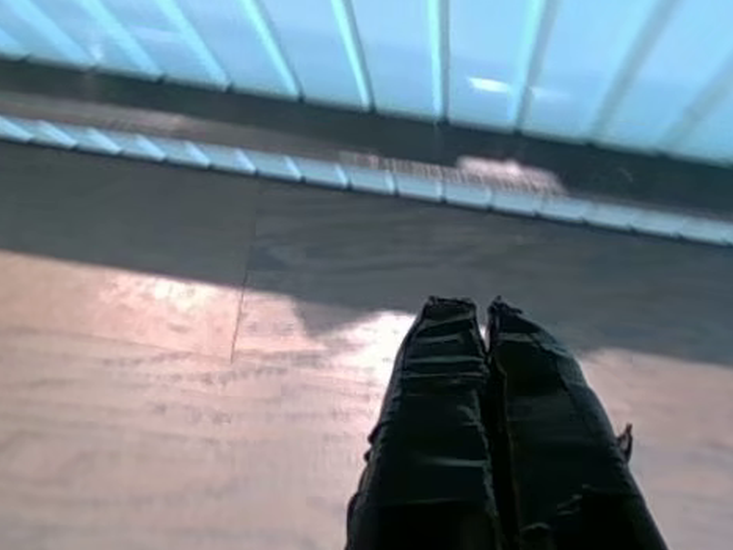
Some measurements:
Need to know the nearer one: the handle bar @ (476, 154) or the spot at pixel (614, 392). handle bar @ (476, 154)
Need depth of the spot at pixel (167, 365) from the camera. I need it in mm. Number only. 585
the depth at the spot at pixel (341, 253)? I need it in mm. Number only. 584
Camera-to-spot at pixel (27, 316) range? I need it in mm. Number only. 594
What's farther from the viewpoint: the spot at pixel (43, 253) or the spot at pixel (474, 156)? spot at pixel (43, 253)
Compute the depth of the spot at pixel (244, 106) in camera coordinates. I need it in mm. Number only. 312
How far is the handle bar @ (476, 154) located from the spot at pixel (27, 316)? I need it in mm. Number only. 374
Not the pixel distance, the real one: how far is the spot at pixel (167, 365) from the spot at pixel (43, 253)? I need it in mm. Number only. 98
